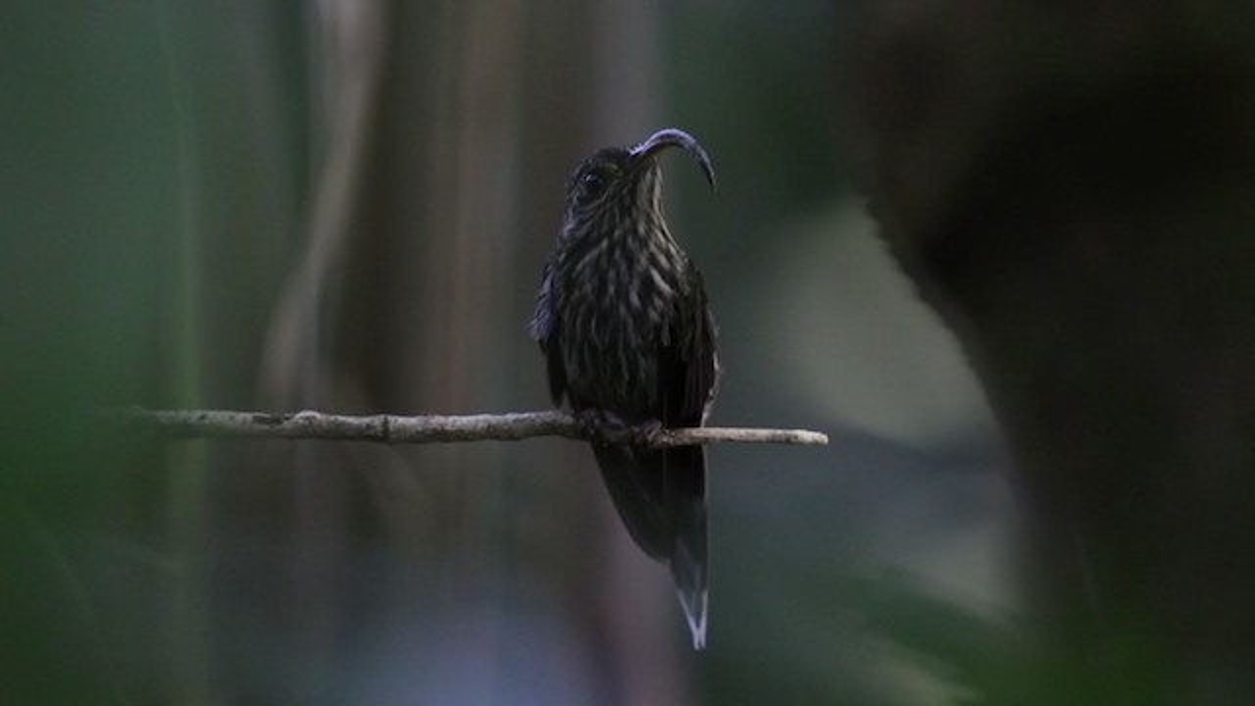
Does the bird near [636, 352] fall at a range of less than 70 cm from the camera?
Yes

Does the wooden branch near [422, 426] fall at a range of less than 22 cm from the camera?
No

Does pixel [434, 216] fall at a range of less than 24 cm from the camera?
No

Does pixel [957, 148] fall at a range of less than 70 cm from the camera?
Yes

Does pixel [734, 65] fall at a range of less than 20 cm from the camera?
No

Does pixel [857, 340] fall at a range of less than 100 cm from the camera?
Yes

